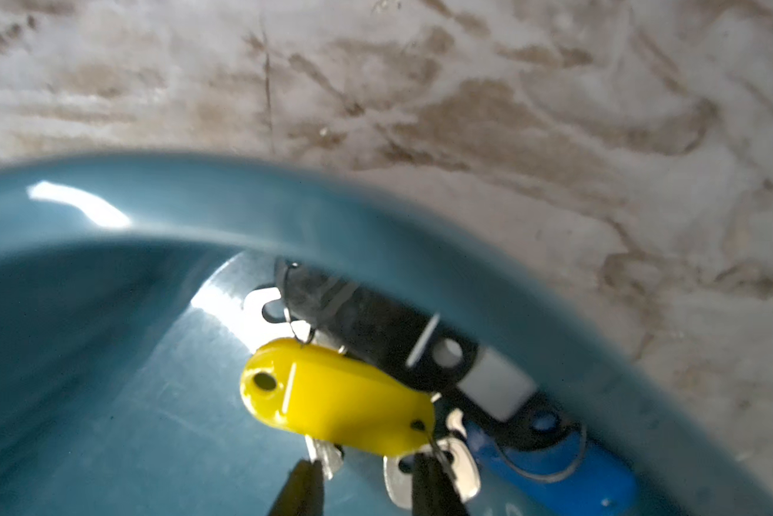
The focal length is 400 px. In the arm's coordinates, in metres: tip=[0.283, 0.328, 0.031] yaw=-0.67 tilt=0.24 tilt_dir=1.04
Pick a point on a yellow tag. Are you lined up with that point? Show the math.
Yellow tag: at (337, 397)
Going straight down, the gripper lands at: (371, 462)
Error right in the picture: about -0.008 m
Error up in the picture: about 0.018 m
Picture right, in the arm's axes = (cos(yaw), sin(yaw)) = (cos(-0.67), sin(-0.67)) = (0.784, -0.621)
Picture up, in the arm's axes = (-sin(yaw), cos(yaw)) = (0.621, 0.784)
Move = error right * picture right + error up * picture up = -0.008 * (0.784, -0.621) + 0.018 * (0.621, 0.784) = (0.005, 0.019) m
Goal = tip + move = (0.283, 0.328) + (0.005, 0.019) = (0.288, 0.347) m
Distance to move = sqrt(0.005^2 + 0.019^2) = 0.01965 m
Lined up (within 0.02 m)? 0.01965 < 0.02, so yes
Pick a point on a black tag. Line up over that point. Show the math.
Black tag: at (362, 318)
Going straight down, the gripper lands at: (371, 462)
Error right in the picture: about -0.002 m
Error up in the picture: about 0.038 m
Picture right, in the arm's axes = (cos(yaw), sin(yaw)) = (cos(-0.67), sin(-0.67)) = (0.784, -0.621)
Picture up, in the arm's axes = (-sin(yaw), cos(yaw)) = (0.621, 0.784)
Move = error right * picture right + error up * picture up = -0.002 * (0.784, -0.621) + 0.038 * (0.621, 0.784) = (0.022, 0.031) m
Goal = tip + move = (0.283, 0.328) + (0.022, 0.031) = (0.305, 0.359) m
Distance to move = sqrt(0.022^2 + 0.031^2) = 0.038 m
Lined up already (within 0.02 m)? 0.038 >= 0.02, so no
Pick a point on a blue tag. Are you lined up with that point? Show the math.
Blue tag: at (591, 489)
Going straight down, the gripper lands at: (371, 462)
Error right in the picture: about 0.056 m
Error up in the picture: about -0.005 m
Picture right, in the arm's axes = (cos(yaw), sin(yaw)) = (cos(-0.67), sin(-0.67)) = (0.784, -0.621)
Picture up, in the arm's axes = (-sin(yaw), cos(yaw)) = (0.621, 0.784)
Move = error right * picture right + error up * picture up = 0.056 * (0.784, -0.621) + (-0.005) * (0.621, 0.784) = (0.041, -0.039) m
Goal = tip + move = (0.283, 0.328) + (0.041, -0.039) = (0.324, 0.289) m
Distance to move = sqrt(0.041^2 + (-0.039)^2) = 0.057 m
Lined up (within 0.02 m)? 0.057 >= 0.02, so no
